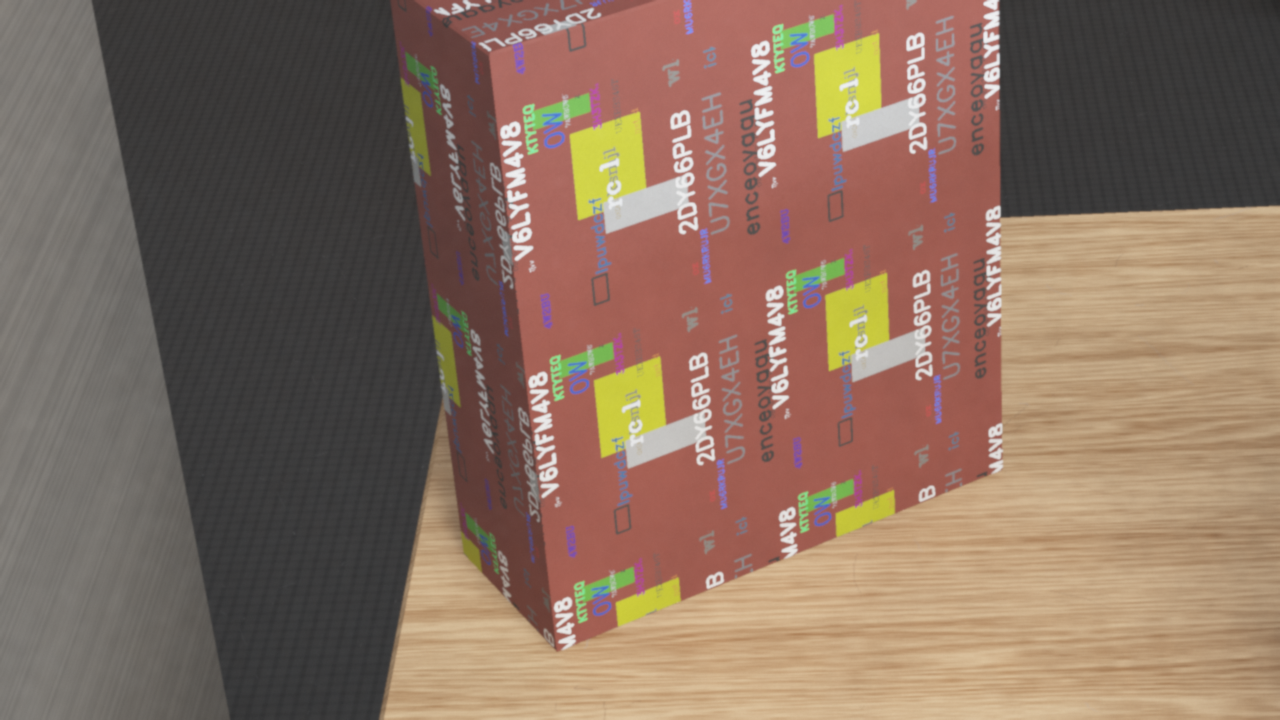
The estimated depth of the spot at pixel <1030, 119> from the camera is 265.7 cm.
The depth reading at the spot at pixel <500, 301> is 82.9 cm.
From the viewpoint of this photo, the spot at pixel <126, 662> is 109.6 cm away.
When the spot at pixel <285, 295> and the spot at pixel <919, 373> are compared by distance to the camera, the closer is the spot at pixel <919, 373>.
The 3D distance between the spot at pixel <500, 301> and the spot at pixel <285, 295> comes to 167.2 cm.
